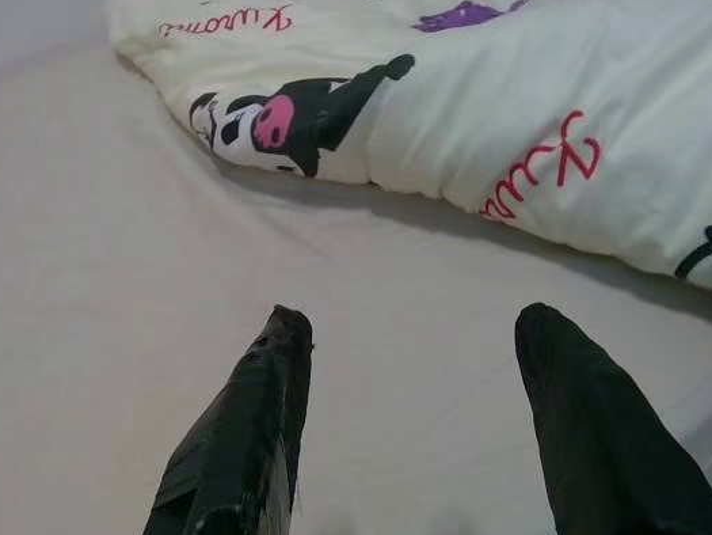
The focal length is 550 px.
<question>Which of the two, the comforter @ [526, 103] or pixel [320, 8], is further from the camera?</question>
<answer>Ranking the comforter @ [526, 103] and pixel [320, 8] by depth, the farther comes out as pixel [320, 8].</answer>
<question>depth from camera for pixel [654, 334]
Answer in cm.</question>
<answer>In this image, the depth of pixel [654, 334] is roughly 30.4 cm.</answer>
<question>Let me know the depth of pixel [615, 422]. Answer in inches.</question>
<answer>Measured from the camera, pixel [615, 422] is 2.8 in away.</answer>
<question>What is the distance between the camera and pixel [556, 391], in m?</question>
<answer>Pixel [556, 391] appears at a camera distance of 0.086 m.</answer>
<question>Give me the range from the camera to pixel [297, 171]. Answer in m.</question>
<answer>The estimated depth of pixel [297, 171] from the camera is 0.428 m.</answer>
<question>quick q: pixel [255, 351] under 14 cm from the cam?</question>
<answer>yes</answer>
